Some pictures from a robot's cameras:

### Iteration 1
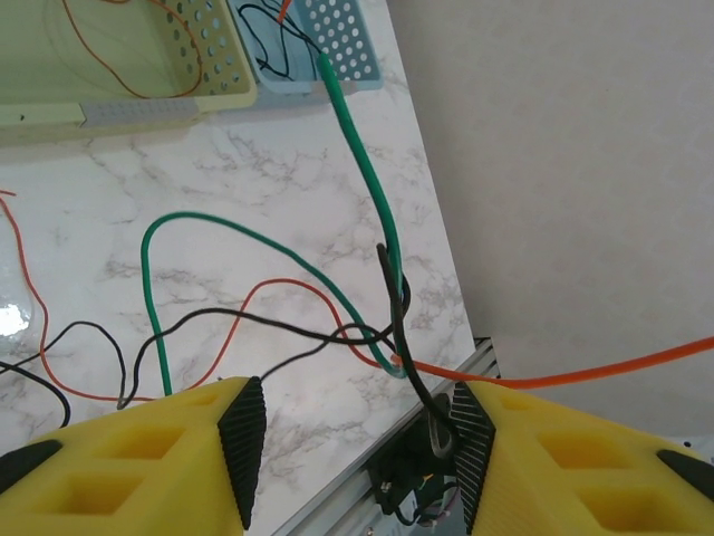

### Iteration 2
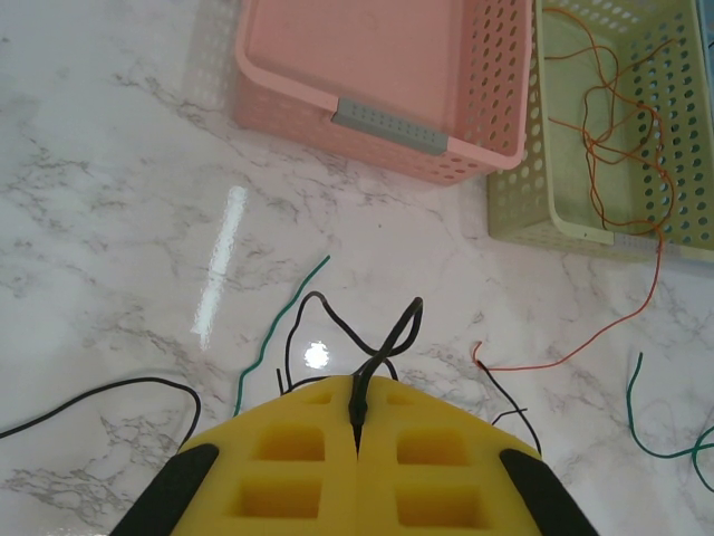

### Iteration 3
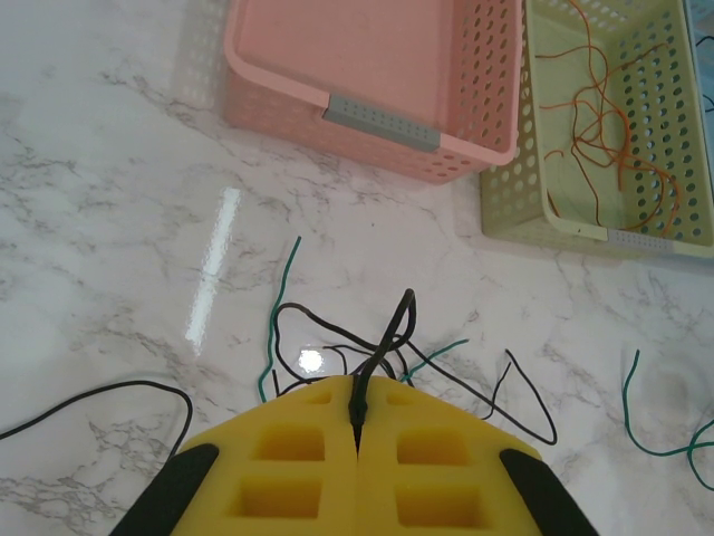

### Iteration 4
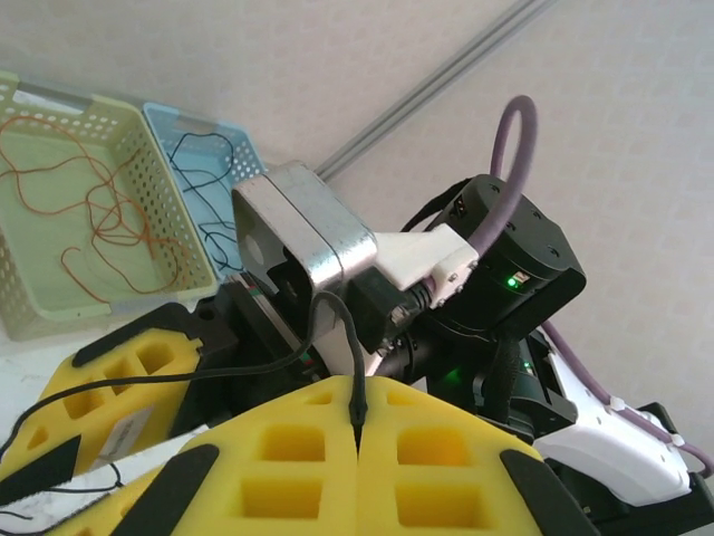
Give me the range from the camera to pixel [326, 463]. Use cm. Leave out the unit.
6.1
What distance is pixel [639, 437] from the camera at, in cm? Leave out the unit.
31.9
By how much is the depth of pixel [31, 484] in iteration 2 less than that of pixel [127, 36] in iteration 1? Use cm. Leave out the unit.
11.6
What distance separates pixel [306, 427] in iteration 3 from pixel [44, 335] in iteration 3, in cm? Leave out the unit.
25.5
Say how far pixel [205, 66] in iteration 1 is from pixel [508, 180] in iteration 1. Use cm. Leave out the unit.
54.5
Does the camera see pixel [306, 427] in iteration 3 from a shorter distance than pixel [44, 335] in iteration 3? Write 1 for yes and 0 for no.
1
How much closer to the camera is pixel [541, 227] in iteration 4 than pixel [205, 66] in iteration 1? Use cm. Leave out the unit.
16.2
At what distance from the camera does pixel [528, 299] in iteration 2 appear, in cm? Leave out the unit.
40.0
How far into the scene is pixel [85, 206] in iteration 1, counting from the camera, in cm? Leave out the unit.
31.6
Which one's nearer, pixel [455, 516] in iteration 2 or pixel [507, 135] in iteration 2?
pixel [455, 516] in iteration 2
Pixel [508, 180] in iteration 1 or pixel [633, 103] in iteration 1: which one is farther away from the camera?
pixel [508, 180] in iteration 1
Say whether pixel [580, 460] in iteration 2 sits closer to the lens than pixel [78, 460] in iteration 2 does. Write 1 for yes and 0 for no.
0
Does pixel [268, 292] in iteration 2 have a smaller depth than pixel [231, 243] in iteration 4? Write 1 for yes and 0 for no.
1
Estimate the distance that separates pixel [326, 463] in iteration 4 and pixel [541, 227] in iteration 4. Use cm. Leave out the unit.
17.8
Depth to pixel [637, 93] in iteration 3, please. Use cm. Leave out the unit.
47.2
